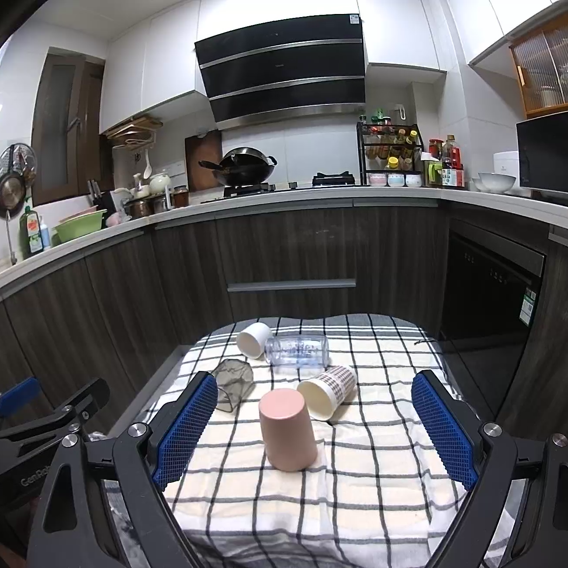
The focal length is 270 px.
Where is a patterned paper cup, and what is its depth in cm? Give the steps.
Pixel: (327, 391)
Opposite edges: (321, 373), (339, 406)
Size in pixels = √((339 − 321)² + (406 − 373)²) = 38 px
Actual size ≈ 5.9 cm
Distance = focal length × actual size / size in pixels = 270 × 5.9 / 38 = 41.9 cm
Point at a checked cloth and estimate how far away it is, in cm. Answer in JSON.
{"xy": [354, 489], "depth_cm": 28.2}
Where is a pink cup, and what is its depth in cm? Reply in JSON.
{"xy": [287, 434], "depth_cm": 29.4}
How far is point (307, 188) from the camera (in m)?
1.040
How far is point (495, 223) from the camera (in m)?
0.625
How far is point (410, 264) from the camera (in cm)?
109.7
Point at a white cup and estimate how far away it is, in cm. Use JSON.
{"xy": [252, 340], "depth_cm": 56.4}
